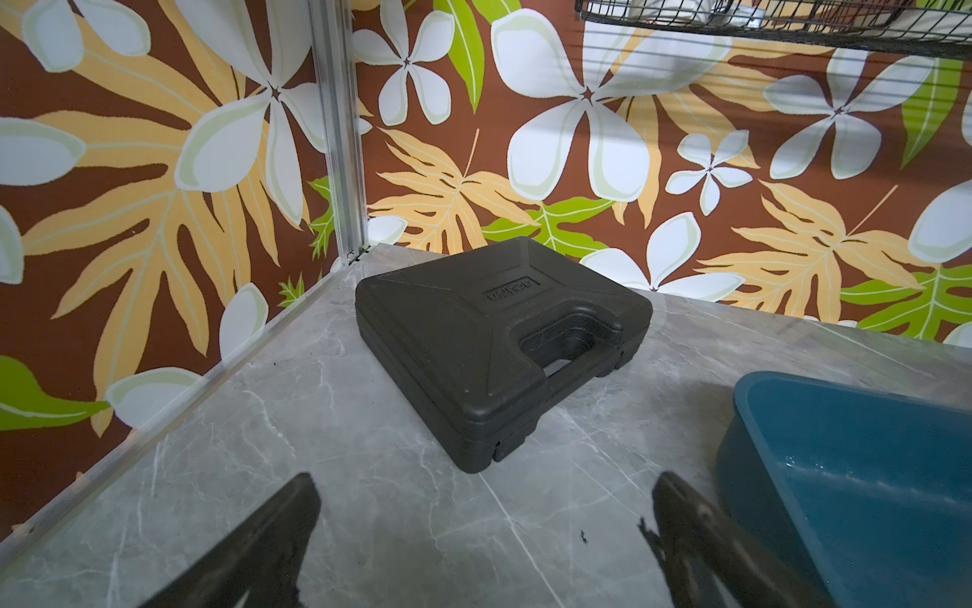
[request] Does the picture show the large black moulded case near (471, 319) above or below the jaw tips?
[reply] above
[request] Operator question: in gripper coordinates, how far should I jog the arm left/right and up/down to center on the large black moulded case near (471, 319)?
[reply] left 1.0 cm and down 5.0 cm
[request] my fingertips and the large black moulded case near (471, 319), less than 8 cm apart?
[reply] nope
